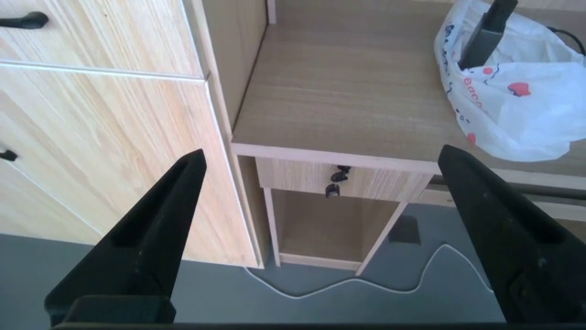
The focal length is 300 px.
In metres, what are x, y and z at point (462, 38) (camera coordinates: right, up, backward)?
(0.279, 0.218, -0.482)

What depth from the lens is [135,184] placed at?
0.61 m

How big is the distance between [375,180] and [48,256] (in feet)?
4.18

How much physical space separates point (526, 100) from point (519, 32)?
0.25 metres

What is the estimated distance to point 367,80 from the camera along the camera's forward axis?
53.7 centimetres

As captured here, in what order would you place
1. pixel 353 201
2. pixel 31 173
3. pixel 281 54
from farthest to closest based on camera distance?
1. pixel 353 201
2. pixel 31 173
3. pixel 281 54

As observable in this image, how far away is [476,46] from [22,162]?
0.86 m

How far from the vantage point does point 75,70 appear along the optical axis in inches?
14.89

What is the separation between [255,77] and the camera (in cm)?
53.6

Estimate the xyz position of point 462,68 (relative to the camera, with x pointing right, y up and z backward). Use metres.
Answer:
(0.297, 0.181, -0.514)

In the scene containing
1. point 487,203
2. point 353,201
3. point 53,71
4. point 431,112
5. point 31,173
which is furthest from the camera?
point 353,201

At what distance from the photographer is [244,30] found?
47.4cm

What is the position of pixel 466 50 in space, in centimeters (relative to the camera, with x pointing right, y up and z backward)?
(29.0, 20.2, -49.1)

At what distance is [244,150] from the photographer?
18.28 inches

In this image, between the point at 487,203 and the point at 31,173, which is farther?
the point at 31,173

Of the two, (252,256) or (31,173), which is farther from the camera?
(252,256)

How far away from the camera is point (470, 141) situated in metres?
0.46

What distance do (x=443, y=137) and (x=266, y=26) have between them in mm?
417

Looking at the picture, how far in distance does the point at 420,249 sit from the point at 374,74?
78.6cm

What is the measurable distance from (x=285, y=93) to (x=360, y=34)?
24.0 centimetres

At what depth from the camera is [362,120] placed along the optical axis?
48.1 centimetres

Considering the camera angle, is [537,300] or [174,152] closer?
[537,300]

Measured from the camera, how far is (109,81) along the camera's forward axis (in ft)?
1.27
